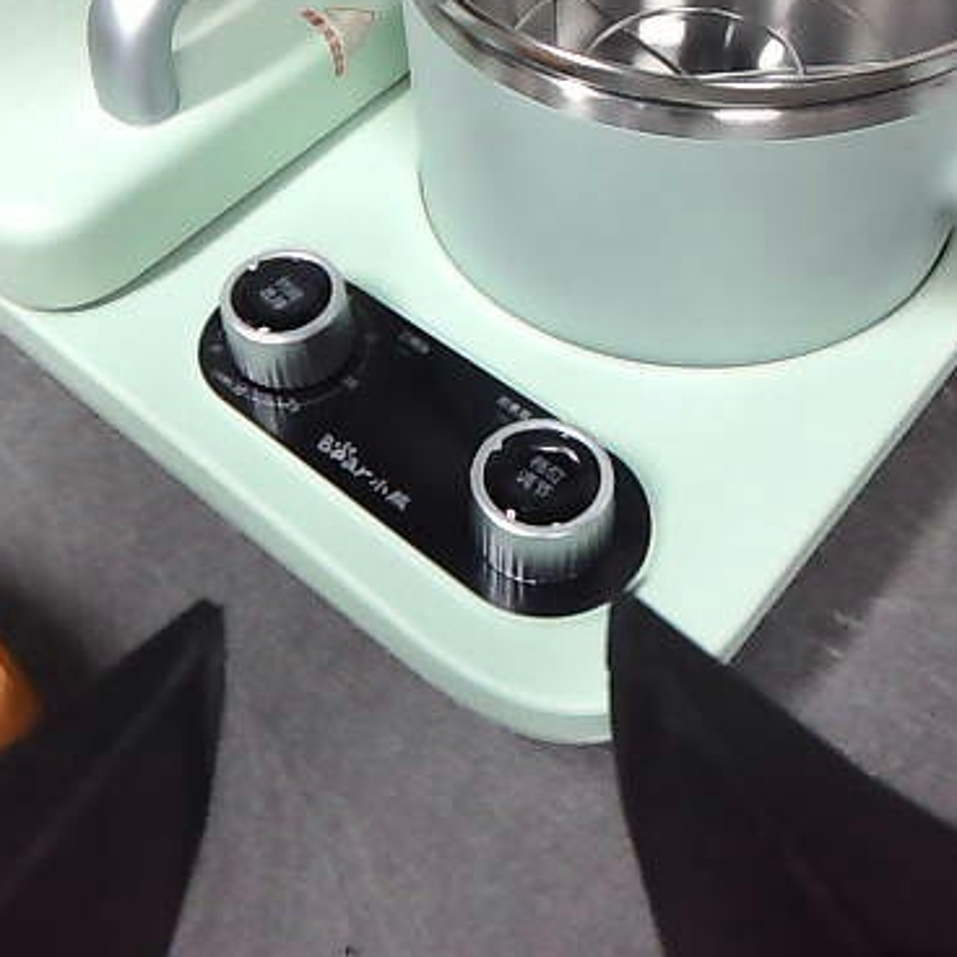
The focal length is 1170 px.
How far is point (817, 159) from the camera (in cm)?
24.8
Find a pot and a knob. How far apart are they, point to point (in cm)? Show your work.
Pot: at (625, 152), depth ≈ 25.3 cm
Knob: at (542, 482), depth ≈ 26.7 cm
Gap in the image plane ≈ 7.5 cm
Depth gap = 26.7 - 25.3 = 1.4 cm
Total distance = √(gap in the image plane² + depth gap²) = √(7.5² + 1.4²) = 7.6 cm
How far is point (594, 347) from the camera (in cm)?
31.1
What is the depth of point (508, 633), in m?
0.265
